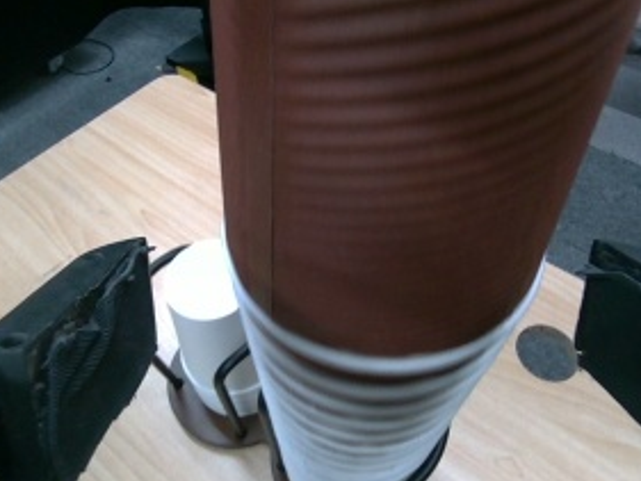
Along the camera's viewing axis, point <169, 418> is 38 centimeters out.
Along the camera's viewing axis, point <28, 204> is 51 centimeters out.
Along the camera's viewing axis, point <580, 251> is 113 centimeters out.
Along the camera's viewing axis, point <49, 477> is 6 centimeters out.
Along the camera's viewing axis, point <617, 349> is 8 centimeters out.
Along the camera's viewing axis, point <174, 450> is 37 centimeters out.
